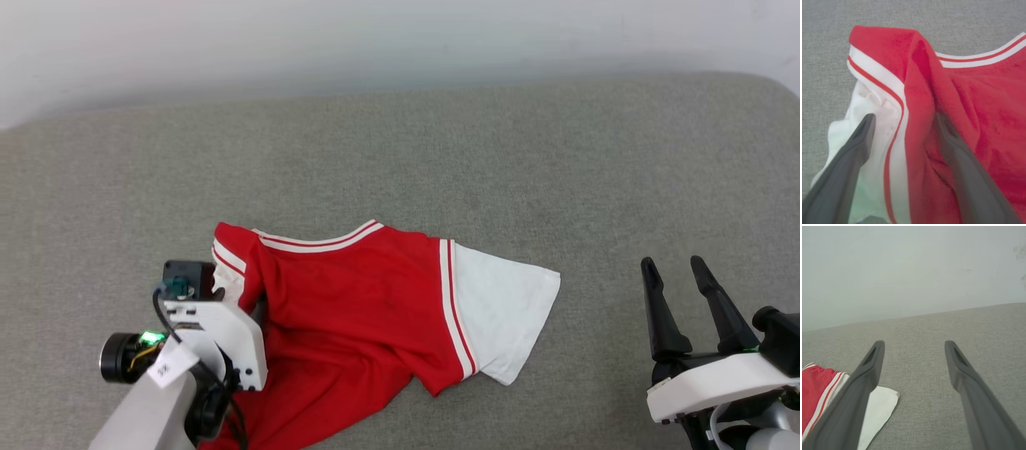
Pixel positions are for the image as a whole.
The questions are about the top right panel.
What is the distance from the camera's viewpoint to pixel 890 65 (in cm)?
11.3

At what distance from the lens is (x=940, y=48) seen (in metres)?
0.160

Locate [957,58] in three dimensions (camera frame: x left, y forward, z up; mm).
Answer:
(-44, 155, 55)

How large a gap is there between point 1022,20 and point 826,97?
24.8 centimetres

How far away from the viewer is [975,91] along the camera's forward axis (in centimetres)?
12.1

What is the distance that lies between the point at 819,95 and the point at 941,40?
13.5cm

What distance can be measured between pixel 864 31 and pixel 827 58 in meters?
0.058

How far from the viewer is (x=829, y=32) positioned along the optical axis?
163 millimetres

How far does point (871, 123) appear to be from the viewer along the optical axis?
91 mm

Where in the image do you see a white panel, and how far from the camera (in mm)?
[874, 99], 115 mm

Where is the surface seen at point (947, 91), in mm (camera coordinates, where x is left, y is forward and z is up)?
(-22, 102, 14)

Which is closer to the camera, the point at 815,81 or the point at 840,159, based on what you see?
the point at 840,159

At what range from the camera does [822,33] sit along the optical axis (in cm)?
16.3

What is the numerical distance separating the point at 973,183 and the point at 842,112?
0.113 m

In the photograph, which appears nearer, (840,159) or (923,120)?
(840,159)

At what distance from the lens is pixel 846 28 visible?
0.167 m

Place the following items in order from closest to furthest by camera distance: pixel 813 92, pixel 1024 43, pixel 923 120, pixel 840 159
1. pixel 840 159
2. pixel 923 120
3. pixel 813 92
4. pixel 1024 43

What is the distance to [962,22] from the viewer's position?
0.585 ft
